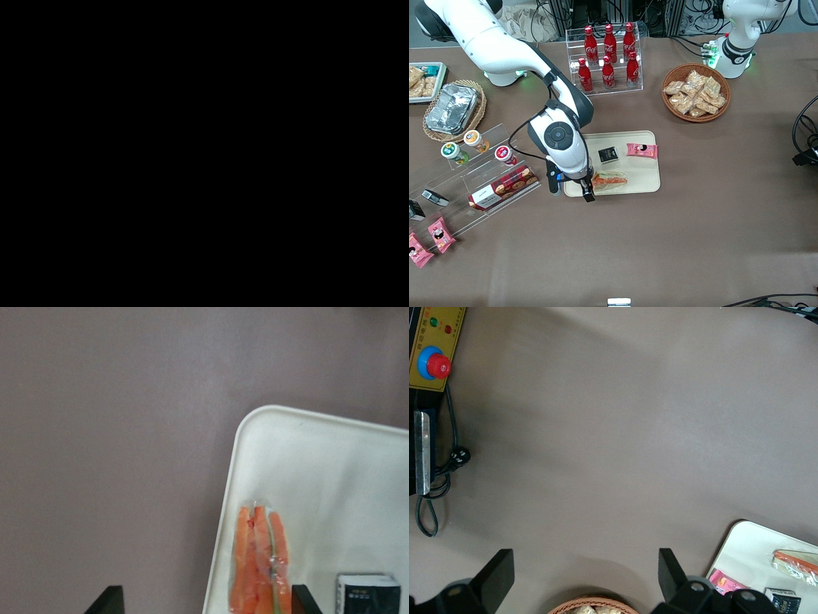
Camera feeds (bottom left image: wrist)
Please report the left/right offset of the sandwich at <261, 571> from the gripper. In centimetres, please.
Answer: Roughly 3.5 centimetres right.
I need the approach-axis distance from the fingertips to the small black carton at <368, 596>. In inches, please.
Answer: 4.2 inches from the fingertips.
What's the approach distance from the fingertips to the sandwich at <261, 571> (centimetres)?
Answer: 7.3 centimetres more.
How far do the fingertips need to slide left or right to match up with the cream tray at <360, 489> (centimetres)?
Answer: Something like 13.7 centimetres right.
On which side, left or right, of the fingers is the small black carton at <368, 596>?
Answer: Right, no doubt.
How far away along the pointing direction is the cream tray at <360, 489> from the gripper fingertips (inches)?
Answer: It's 5.2 inches.
